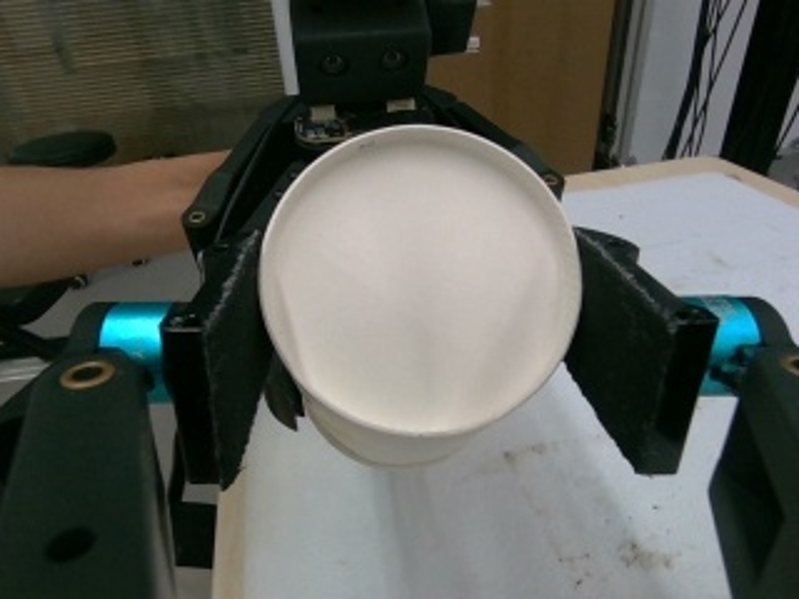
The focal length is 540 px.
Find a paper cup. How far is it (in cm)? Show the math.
Pixel: (420, 275)
Opposite edges: (282, 356), (564, 215)
Apparent size = √((564 − 282)² + (356 − 215)²) = 315 px
True size ≈ 5.6 cm
Depth = focal length × true size / apparent size = 540 × 5.6 / 315 = 9.6 cm
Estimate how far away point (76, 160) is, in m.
1.774
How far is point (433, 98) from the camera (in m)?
0.202
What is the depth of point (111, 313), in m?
0.083
